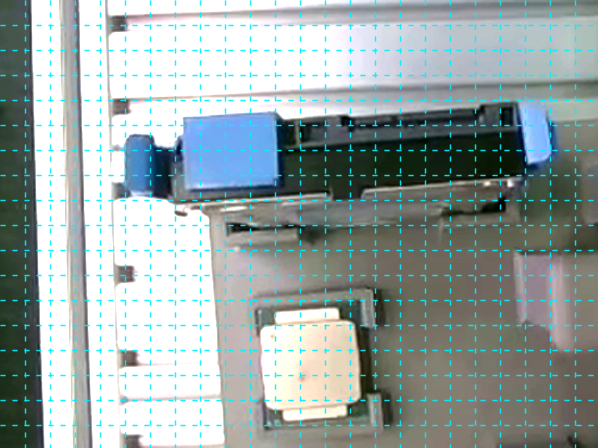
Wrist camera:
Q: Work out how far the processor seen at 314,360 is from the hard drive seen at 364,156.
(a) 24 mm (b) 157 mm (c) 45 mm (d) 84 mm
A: (b)
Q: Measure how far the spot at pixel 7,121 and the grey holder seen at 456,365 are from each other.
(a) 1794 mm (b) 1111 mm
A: (b)
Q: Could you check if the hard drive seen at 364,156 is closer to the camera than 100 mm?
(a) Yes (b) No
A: (b)
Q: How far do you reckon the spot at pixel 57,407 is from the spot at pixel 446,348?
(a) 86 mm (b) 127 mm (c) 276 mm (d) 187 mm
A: (d)
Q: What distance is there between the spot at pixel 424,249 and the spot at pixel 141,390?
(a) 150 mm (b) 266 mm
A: (a)
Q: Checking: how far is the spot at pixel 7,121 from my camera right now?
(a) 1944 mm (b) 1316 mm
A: (b)
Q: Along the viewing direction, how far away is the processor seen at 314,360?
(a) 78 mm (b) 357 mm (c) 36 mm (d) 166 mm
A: (b)
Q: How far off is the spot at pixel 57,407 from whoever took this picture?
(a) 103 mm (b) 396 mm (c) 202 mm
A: (b)
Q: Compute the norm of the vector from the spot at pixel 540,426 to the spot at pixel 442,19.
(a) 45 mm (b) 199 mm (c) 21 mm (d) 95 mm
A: (b)
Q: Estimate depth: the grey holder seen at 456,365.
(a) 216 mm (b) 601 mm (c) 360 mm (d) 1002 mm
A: (c)
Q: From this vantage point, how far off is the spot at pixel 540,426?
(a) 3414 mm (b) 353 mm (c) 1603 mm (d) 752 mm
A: (b)
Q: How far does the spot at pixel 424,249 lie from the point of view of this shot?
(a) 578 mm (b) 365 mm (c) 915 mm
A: (b)
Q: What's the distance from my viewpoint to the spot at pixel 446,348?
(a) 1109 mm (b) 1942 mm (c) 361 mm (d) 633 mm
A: (c)
